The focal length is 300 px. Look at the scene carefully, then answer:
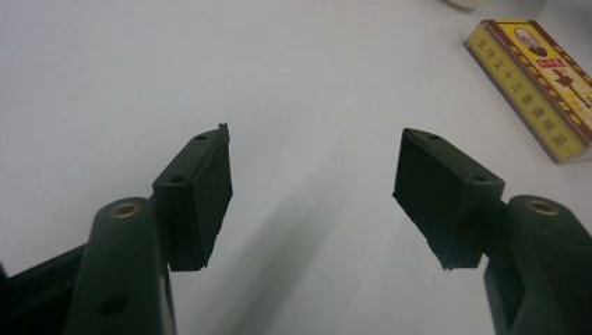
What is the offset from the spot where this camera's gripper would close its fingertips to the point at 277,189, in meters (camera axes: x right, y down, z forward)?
(-0.014, 0.015, 0.037)

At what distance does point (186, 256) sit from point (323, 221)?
0.077 metres

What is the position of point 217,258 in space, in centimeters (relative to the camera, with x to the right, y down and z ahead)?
(-3.2, 3.7, 12.2)

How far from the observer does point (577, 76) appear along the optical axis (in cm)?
21.9

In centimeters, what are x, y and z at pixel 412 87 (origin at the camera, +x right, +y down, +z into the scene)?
(8.1, -5.6, 20.9)

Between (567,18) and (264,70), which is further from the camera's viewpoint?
(567,18)

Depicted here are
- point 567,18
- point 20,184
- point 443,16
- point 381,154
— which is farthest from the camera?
point 567,18

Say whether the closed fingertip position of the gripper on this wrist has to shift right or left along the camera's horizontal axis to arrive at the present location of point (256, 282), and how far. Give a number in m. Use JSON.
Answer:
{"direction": "left", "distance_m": 0.021}

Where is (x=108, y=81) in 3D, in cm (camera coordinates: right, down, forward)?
(-9.7, -4.4, 15.5)

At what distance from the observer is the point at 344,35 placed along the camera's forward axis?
22.3 centimetres

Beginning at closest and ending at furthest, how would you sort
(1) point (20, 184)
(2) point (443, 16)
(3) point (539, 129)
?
(1) point (20, 184) < (3) point (539, 129) < (2) point (443, 16)

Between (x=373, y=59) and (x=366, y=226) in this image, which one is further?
(x=373, y=59)

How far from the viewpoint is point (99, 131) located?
0.139m

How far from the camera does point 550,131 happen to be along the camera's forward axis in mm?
200

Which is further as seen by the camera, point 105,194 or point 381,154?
point 381,154

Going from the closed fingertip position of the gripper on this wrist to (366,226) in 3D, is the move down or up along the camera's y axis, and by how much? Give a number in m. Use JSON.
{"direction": "down", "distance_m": 0.033}

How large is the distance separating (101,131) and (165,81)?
43mm

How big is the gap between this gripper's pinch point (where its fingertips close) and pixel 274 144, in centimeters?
5.3

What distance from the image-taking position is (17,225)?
0.112m

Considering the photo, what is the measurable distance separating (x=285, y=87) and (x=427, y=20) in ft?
0.546

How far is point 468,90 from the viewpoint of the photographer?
0.223 m

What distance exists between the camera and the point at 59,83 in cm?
14.8

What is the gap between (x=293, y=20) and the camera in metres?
0.219

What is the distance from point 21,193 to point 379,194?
0.510 feet

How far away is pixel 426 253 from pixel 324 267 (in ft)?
0.172

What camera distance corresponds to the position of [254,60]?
188mm

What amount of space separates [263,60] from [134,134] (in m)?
0.089
